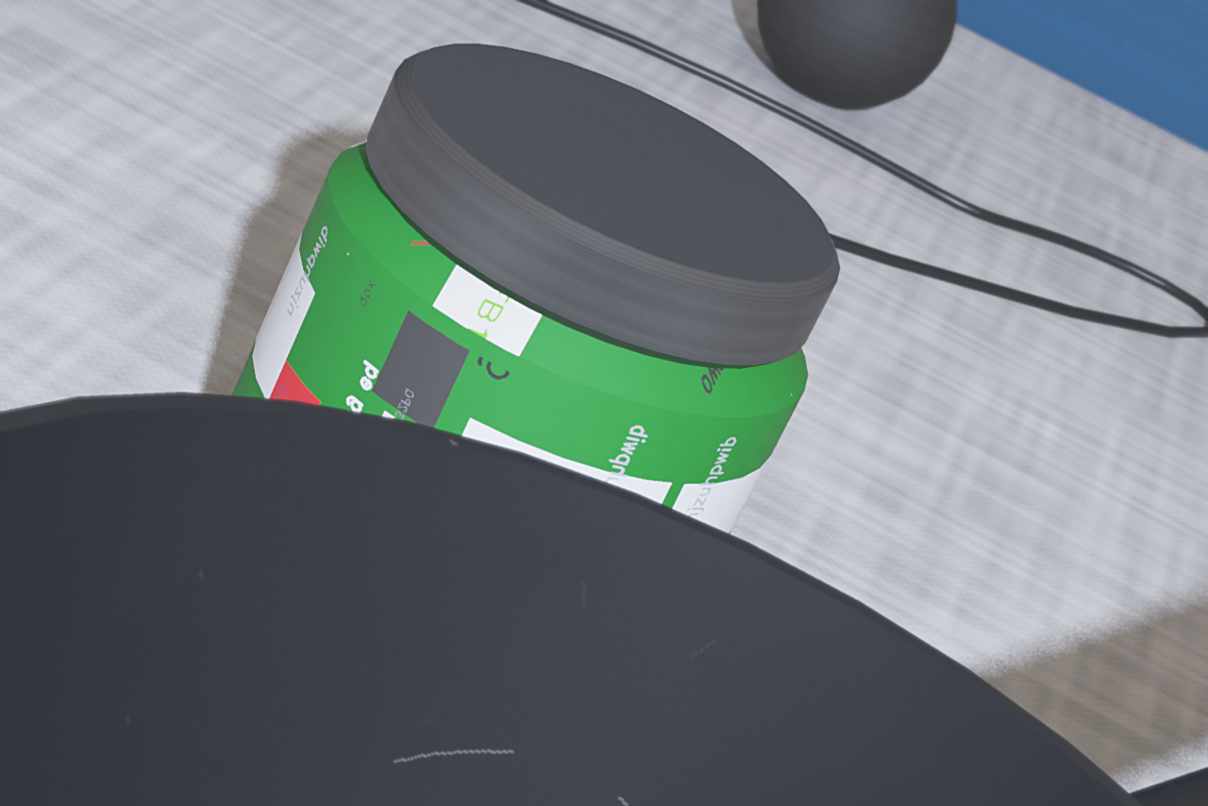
Calculate the distance from the surface at 998,332 to the surface at 714,512. Roughly is fine.
Answer:
32 cm
How far does the surface at 500,618 lie from the point of view of this shot? Roughly is fine.
Answer:
37 cm
Compute the norm of the vector from the surface at 603,245 to the surface at 364,645. Roughly is fine.
Answer:
9 cm
Tell me the distance between the camera and the surface at 510,292. Roughly is fine.
Answer:
44 cm
If you measured straight from the surface at 215,790 to the surface at 510,292 with a ruler, what would you get? Roughly is fine.
Answer:
10 cm
Give me the range from the camera to the surface at 364,645. Roughly is fine.
Answer:
37 cm
